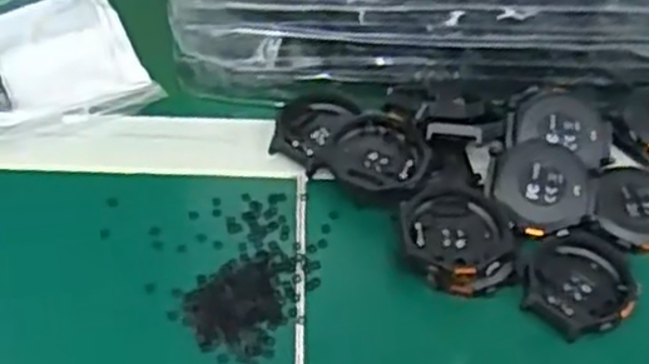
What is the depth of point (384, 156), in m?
0.434
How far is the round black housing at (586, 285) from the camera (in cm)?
41.1
